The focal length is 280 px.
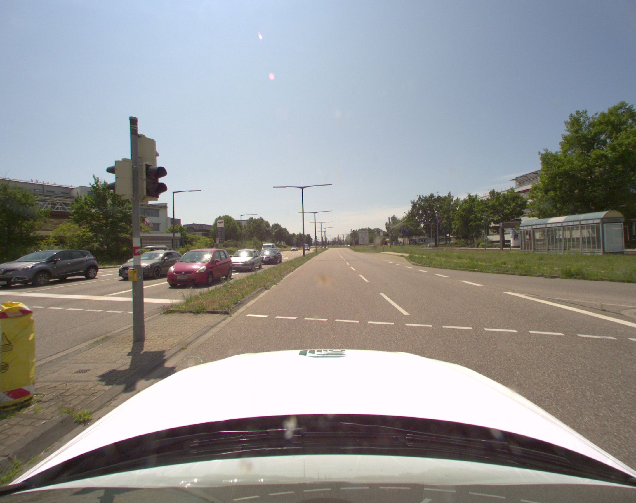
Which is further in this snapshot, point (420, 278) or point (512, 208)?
point (512, 208)

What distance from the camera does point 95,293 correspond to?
10.2m

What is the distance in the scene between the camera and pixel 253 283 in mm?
10685

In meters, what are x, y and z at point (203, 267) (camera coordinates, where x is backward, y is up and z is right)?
(-11.50, -0.64, -4.65)

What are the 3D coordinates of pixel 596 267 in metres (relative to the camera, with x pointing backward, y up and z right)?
(-13.63, -0.76, 13.40)

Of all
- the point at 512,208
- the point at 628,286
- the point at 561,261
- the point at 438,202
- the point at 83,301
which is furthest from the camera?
the point at 438,202

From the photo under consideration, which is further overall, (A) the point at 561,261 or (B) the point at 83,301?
(A) the point at 561,261

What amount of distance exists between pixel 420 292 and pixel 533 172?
216ft

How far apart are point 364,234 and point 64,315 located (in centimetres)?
6301

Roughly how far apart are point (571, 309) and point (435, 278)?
21.9 ft

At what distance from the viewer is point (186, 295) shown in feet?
30.4

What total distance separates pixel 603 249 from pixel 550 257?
3.39 meters

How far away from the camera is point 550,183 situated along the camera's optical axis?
33302 millimetres

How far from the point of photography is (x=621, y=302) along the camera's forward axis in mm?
7074

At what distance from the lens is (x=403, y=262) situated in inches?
1029

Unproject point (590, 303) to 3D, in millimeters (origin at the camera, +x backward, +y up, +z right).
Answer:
(-7043, -1272, 6756)

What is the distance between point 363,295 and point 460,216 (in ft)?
179

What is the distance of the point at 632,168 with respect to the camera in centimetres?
2738

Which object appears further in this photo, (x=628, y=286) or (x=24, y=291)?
(x=24, y=291)

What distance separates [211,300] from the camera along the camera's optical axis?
7.42 meters

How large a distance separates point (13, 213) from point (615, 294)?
3856 cm

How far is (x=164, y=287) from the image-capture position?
11517 millimetres

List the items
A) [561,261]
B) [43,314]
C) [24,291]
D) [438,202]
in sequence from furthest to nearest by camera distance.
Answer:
[438,202] > [561,261] > [24,291] > [43,314]
